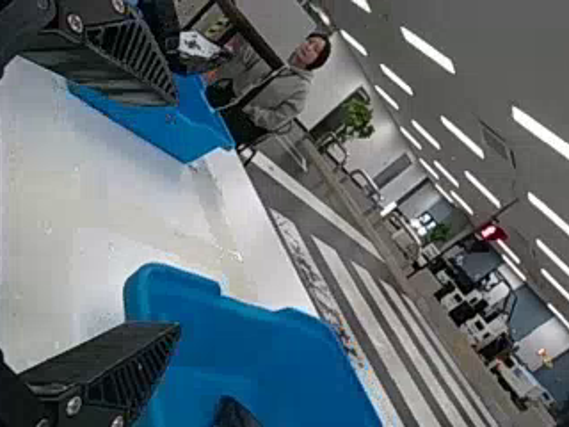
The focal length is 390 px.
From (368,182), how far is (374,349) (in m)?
5.038

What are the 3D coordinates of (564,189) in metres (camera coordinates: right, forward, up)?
(3.615, 4.635, 0.311)

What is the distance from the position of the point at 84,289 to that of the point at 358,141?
7.765m

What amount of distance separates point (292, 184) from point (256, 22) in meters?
3.383

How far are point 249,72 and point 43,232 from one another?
8.142 ft

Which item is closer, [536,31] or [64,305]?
[64,305]

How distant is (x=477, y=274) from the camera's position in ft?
28.186

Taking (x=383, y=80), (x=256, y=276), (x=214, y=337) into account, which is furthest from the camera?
(x=383, y=80)

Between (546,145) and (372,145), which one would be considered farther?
(372,145)

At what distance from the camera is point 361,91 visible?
7.521m

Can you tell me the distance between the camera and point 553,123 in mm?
3763

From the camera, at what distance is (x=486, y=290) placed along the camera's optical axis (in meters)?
8.819

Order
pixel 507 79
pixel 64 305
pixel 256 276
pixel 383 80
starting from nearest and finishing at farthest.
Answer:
pixel 64 305 → pixel 256 276 → pixel 507 79 → pixel 383 80

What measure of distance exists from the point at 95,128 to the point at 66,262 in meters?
0.224

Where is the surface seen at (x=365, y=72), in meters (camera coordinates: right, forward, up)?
(1.607, 7.484, 2.797)

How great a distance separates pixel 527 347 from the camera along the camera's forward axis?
893.0cm

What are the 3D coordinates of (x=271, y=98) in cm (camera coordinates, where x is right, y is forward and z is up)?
(-8.0, 251.6, 74.4)

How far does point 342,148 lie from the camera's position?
7.794 m

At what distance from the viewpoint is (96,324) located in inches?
11.24

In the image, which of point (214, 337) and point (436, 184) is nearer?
point (214, 337)

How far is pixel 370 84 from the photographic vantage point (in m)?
7.500

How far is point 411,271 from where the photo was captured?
7.159 meters

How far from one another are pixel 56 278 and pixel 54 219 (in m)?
0.060
